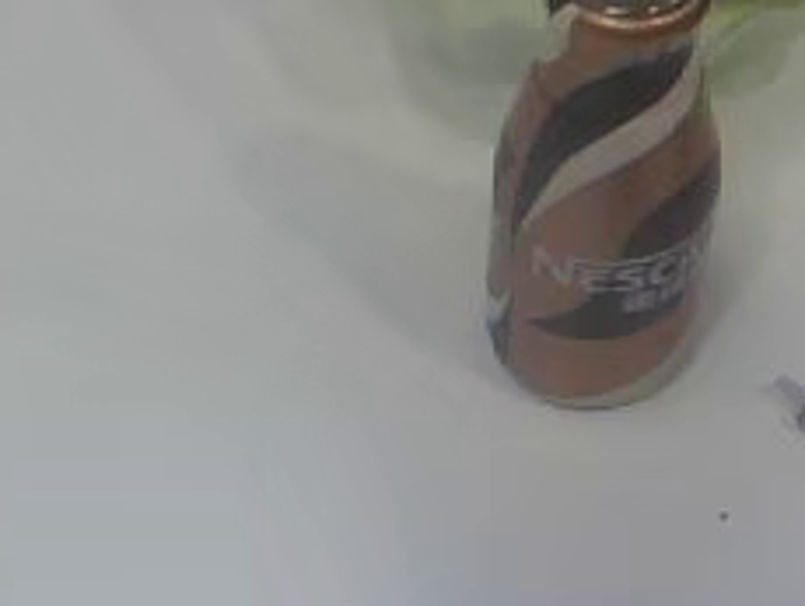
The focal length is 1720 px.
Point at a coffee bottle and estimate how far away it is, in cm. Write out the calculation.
Pixel: (607, 155)
Endpoints: (510, 116), (713, 124)
Size in pixels = sqrt((713 - 510)^2 + (124 - 116)^2) = 203 px
True size: about 4.7 cm
Depth = focal length * true size / size in pixels = 1720 * 4.7 / 203 = 39.8 cm
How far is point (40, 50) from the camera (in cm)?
58.6
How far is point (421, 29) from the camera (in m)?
0.56
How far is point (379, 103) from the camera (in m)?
0.56
